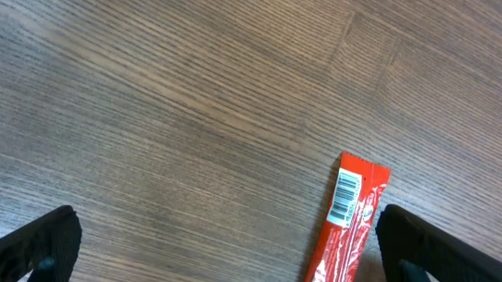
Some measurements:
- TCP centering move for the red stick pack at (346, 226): Right by 7 centimeters, down by 7 centimeters
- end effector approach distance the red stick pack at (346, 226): 6 centimeters
